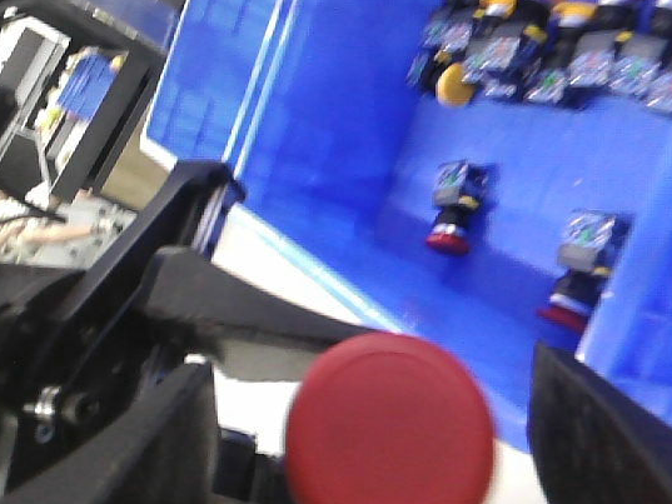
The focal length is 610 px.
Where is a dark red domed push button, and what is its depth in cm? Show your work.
Location: (391, 430)
Endpoints: (285, 439), (492, 439)
Apparent span = 492 - 285 = 207 px
Actual span: about 3.7 cm
Distance = focal length * actual span / apparent span = 610 * 3.7 / 207 = 10.9 cm
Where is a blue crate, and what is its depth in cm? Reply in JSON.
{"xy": [337, 149], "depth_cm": 61.2}
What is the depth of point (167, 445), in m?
0.091
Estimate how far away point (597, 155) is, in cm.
44.9
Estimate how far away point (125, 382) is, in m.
0.171
